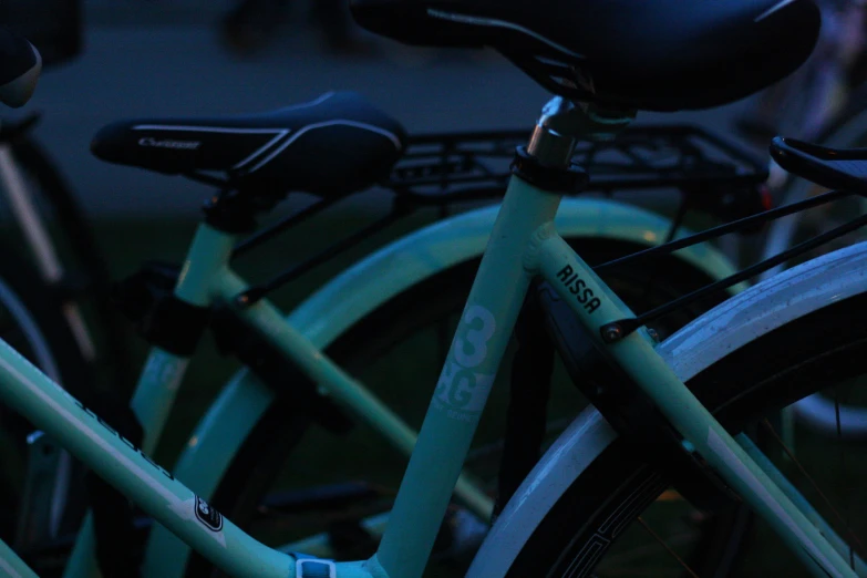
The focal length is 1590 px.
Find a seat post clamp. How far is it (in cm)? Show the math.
Location: (549, 174)
Endpoints: (512, 163), (586, 186)
Span in the image = √((586 - 512)² + (186 - 163)²) = 77 px
True span ≈ 5.2 cm
Depth = focal length · true span / span in the image = 1590 · 5.2 / 77 = 107.4 cm
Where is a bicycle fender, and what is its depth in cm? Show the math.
Location: (370, 296)
Endpoints: (148, 544), (622, 203)
Span in the image = √((622 - 148)² + (544 - 203)²) = 584 px
True span ≈ 48.0 cm
Depth = focal length · true span / span in the image = 1590 · 48.0 / 584 = 130.7 cm
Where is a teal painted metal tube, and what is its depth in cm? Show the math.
Location: (343, 385)
Endpoints: (222, 281), (489, 512)
Span in the image = √((489 - 222)² + (512 - 281)²) = 353 px
True span ≈ 28.6 cm
Depth = focal length · true span / span in the image = 1590 · 28.6 / 353 = 128.8 cm
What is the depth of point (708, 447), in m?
1.04
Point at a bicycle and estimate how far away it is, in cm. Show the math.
Location: (416, 259)
Endpoints: (151, 337), (754, 160)
Span in the image = √((754 - 151)² + (337 - 160)²) = 628 px
True span ≈ 51.9 cm
Depth = focal length · true span / span in the image = 1590 · 51.9 / 628 = 131.4 cm
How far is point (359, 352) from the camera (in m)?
1.32
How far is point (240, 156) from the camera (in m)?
1.21
